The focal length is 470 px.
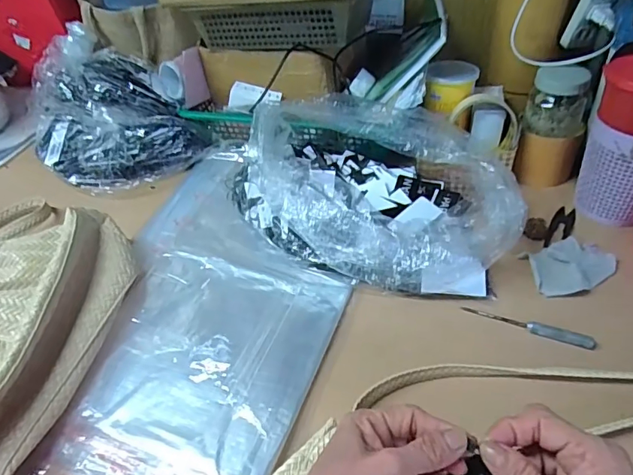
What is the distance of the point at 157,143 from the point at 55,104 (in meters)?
0.182

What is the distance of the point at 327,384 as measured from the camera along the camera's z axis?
1.445 feet

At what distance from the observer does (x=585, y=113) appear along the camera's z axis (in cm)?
57.4

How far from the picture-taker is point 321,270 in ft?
1.711

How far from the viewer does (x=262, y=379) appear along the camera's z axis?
437 millimetres

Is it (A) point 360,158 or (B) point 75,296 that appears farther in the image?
(A) point 360,158

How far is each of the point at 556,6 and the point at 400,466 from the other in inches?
22.68

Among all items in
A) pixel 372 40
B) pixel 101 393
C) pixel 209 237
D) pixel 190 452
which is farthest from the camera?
pixel 372 40

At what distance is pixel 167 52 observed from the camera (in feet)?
2.537

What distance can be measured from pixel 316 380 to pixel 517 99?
0.473 m

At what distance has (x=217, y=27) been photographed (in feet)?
2.124

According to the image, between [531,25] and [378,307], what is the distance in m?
0.411

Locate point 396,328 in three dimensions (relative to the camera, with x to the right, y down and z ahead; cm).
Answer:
(8.2, 9.2, 47.9)

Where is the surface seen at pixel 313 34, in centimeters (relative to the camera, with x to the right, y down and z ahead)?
(-0.4, -26.3, 61.0)

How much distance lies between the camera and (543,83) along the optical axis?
0.560 meters

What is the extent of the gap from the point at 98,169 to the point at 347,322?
0.437 meters

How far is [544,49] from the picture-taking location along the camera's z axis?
0.614m

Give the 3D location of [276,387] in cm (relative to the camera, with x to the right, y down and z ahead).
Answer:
(-3.6, 13.7, 43.2)

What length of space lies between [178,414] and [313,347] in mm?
137

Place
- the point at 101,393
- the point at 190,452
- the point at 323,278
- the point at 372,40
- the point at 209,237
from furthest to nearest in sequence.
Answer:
the point at 372,40, the point at 209,237, the point at 323,278, the point at 101,393, the point at 190,452

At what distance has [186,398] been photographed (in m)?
0.429

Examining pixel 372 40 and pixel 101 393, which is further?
pixel 372 40

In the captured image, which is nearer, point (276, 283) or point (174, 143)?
point (276, 283)
